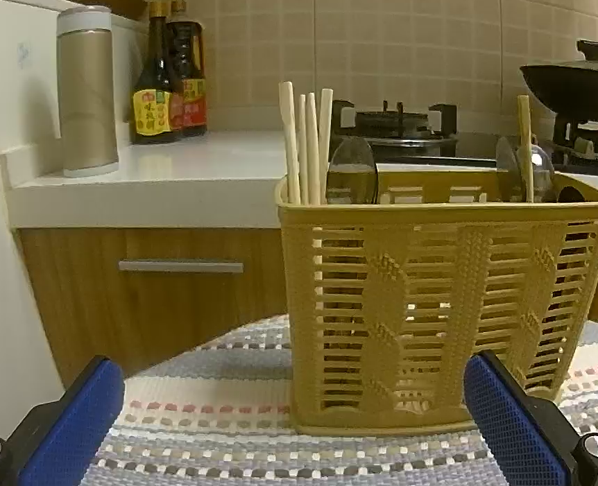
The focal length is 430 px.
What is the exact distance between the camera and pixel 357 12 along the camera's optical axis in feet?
2.83

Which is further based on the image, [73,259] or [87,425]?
[73,259]

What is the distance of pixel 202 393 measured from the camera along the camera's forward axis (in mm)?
284

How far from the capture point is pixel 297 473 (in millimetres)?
217

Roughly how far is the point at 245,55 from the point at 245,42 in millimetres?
30

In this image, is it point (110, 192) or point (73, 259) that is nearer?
point (110, 192)

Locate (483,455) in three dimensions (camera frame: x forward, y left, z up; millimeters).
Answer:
(216, -111, -128)

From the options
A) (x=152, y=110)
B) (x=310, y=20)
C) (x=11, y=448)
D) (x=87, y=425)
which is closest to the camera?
(x=11, y=448)

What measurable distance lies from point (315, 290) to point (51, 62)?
0.53 meters

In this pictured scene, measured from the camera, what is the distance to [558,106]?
65.7 centimetres

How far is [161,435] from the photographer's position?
244mm

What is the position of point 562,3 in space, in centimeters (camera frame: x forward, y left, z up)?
(80.0, -66.9, 60.4)

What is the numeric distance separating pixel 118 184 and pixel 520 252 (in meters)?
0.38

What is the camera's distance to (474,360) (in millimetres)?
104

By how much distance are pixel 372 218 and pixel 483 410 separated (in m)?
0.11

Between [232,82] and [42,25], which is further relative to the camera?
[232,82]

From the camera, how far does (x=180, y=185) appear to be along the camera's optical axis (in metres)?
0.41

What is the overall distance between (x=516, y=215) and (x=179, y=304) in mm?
378

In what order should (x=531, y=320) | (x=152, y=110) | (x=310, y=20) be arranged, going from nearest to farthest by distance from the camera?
(x=531, y=320), (x=152, y=110), (x=310, y=20)

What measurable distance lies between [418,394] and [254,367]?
0.429 feet

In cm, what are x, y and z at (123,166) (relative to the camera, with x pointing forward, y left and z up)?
(50.1, 22.1, 9.6)

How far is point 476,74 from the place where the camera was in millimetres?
890

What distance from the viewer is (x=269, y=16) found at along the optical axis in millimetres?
878
